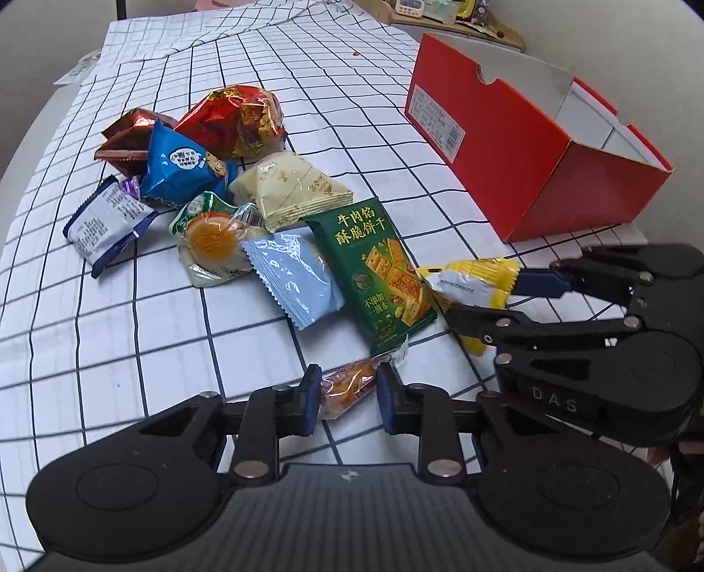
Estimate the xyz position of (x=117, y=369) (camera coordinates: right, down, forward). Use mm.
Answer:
(-139, 46, 158)

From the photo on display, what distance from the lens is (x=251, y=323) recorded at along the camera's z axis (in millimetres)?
188

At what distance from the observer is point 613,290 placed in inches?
5.28

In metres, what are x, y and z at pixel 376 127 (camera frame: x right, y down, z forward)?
(0.030, -0.177, 0.321)

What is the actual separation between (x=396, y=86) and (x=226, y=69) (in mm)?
257

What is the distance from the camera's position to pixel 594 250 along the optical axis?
15.5 cm

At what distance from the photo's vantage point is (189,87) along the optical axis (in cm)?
34.8

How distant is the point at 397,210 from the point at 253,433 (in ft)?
0.708

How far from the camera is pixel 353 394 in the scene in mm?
150

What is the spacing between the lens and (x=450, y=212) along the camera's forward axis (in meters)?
0.262

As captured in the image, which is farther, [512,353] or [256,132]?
[256,132]

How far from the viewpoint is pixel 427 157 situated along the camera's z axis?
0.995 feet

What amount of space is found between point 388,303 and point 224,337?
96 millimetres

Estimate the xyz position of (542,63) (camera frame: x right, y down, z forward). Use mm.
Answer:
(265, -314, 309)

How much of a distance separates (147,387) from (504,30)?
141.4cm

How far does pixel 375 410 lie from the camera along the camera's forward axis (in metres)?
0.171

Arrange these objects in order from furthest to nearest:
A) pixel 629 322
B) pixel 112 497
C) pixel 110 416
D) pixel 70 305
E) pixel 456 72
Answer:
pixel 456 72, pixel 70 305, pixel 110 416, pixel 629 322, pixel 112 497

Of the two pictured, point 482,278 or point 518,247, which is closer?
point 482,278

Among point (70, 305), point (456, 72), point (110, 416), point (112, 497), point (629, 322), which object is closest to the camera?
point (112, 497)

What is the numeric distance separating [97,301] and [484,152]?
0.322 meters

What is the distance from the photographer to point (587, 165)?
0.596 feet

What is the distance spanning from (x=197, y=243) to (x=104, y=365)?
98mm

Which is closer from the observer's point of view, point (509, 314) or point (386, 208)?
point (509, 314)
